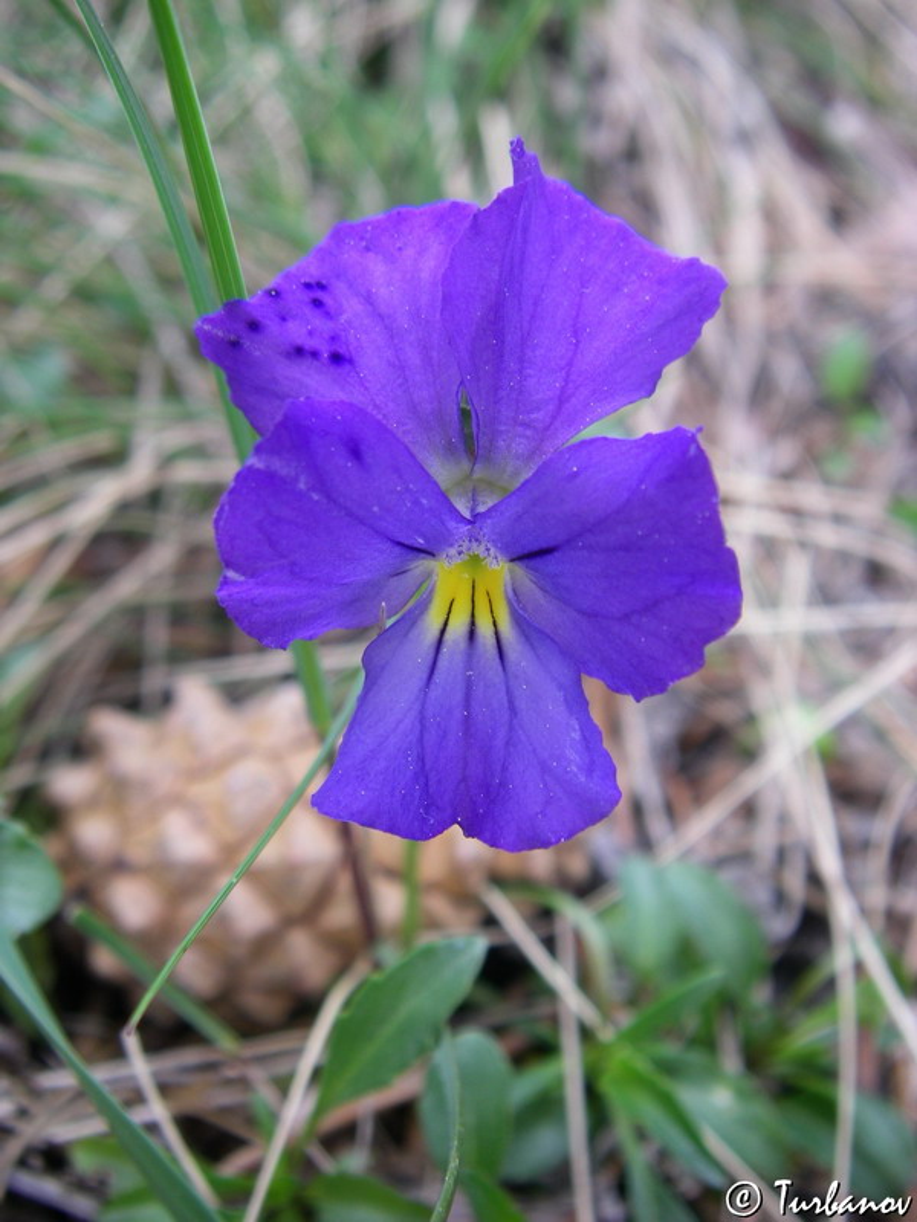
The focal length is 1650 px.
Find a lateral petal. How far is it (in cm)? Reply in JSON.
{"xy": [560, 318], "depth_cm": 10.5}
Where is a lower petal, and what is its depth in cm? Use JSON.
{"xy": [469, 733], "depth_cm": 10.8}
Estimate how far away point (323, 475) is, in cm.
10.0
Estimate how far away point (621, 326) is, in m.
0.104
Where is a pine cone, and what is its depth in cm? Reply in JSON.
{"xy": [213, 821], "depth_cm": 14.5}
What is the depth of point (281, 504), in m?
0.100
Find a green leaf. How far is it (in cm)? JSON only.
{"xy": [396, 1018], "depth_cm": 12.1}
